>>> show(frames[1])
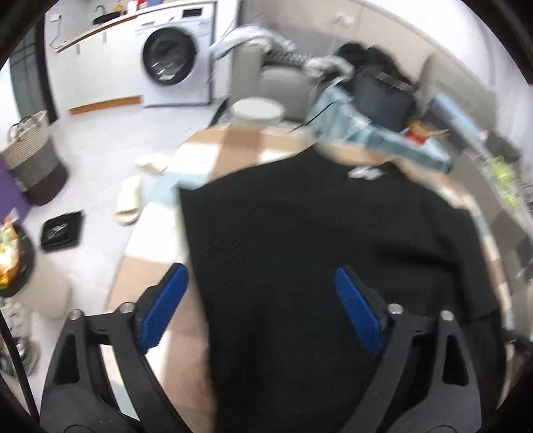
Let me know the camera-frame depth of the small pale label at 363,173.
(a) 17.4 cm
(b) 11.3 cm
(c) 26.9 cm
(c)
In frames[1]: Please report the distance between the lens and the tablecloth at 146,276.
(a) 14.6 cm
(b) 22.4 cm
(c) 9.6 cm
(a)
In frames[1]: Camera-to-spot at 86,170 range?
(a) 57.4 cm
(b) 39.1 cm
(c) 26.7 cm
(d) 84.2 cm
(d)
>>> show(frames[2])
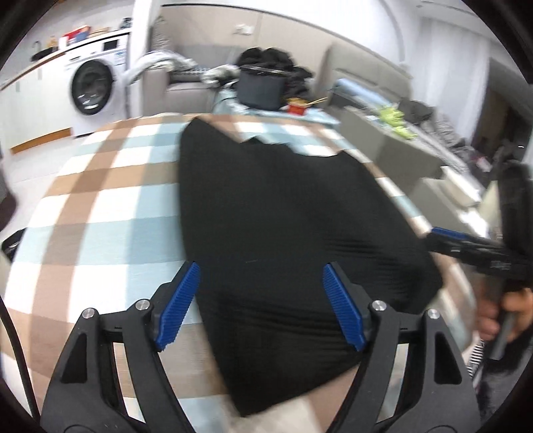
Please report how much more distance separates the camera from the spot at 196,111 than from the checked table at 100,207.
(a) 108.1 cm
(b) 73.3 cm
(a)
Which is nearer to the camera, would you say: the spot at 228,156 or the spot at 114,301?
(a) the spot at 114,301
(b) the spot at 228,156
(a)
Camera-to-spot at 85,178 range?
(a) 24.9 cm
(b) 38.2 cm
(a)
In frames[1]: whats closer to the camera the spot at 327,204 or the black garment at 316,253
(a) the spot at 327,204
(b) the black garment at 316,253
(b)
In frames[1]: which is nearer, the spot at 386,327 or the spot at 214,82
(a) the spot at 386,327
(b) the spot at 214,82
(a)
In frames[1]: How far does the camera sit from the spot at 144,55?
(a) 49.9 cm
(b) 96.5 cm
(b)
